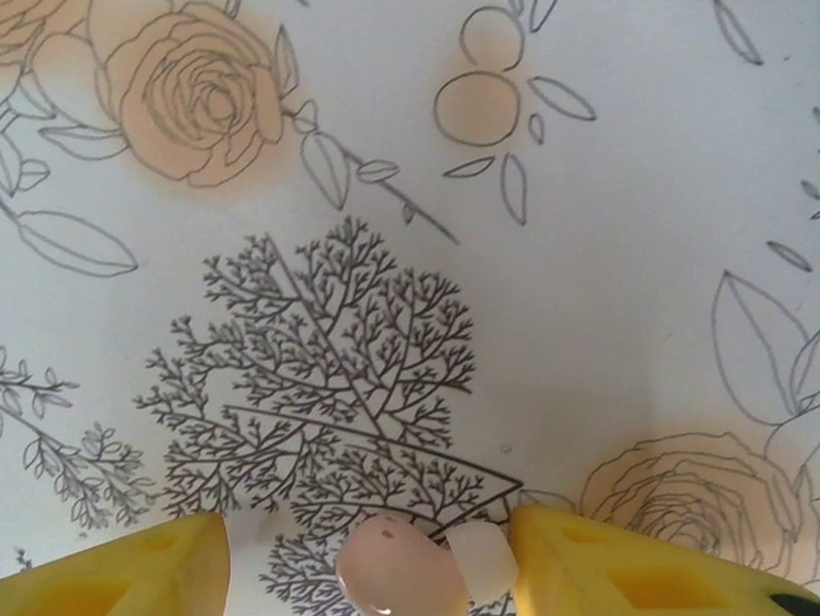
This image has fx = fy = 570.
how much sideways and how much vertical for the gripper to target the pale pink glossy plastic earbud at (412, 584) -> Right 0.007 metres, down 0.001 metres
